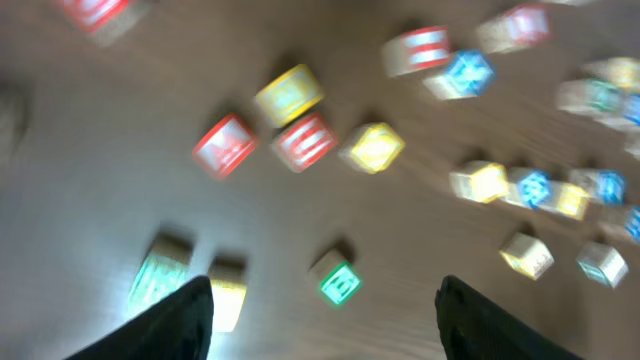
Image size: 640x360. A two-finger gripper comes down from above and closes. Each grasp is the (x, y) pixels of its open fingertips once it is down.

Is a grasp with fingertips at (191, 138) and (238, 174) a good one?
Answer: Yes

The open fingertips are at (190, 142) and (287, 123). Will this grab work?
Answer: No

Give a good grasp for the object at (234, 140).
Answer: [[200, 170], [253, 117]]

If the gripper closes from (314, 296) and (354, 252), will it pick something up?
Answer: Yes

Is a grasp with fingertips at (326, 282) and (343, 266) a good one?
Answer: No

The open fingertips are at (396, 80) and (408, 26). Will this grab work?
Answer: Yes

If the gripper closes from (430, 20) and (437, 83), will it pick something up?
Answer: No

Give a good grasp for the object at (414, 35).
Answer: [[405, 19], [416, 88]]

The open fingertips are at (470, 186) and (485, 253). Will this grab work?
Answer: No

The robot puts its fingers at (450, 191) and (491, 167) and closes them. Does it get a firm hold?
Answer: Yes

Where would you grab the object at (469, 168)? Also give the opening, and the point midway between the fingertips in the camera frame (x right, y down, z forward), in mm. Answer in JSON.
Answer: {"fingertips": [[469, 219], [474, 137]], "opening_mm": 83, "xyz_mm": [150, -1, 326]}

